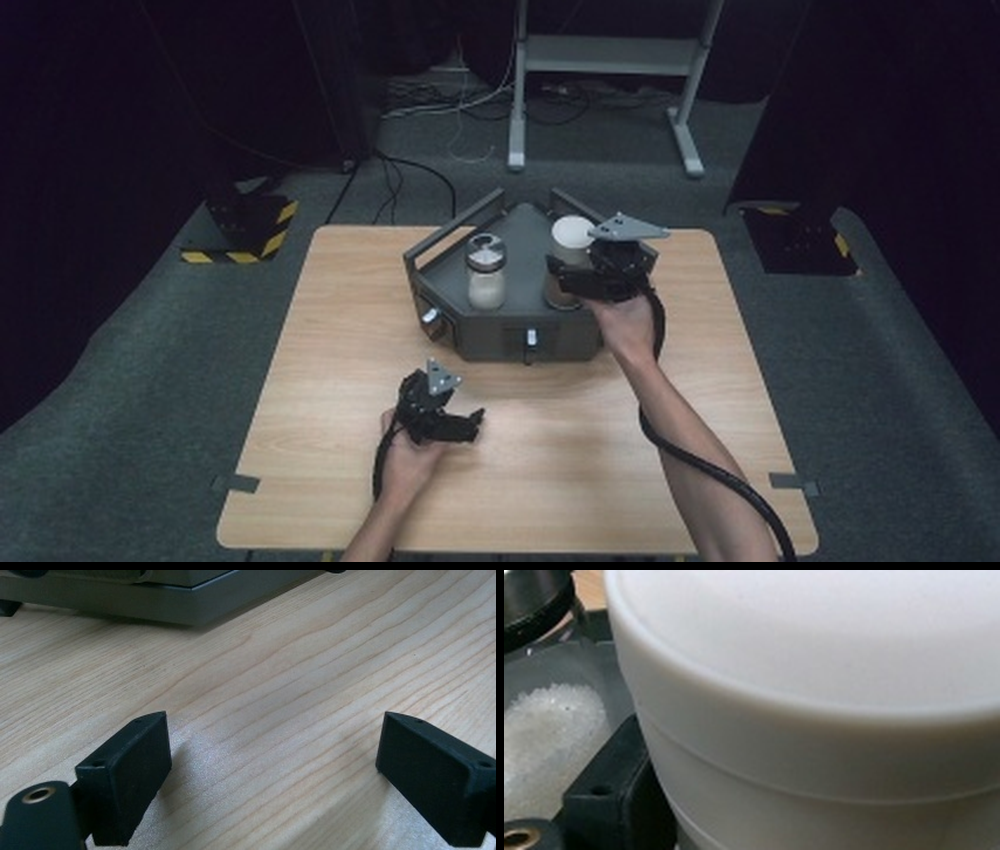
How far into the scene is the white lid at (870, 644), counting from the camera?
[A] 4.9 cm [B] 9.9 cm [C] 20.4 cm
A
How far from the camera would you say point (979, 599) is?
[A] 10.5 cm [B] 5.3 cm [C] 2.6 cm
B
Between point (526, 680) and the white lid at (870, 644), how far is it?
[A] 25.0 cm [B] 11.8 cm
B
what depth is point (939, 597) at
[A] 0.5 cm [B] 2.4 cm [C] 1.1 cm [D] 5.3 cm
D
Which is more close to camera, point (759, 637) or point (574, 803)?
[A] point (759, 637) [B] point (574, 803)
A
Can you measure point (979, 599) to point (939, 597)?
0.4 cm
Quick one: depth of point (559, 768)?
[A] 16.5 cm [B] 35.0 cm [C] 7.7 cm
A
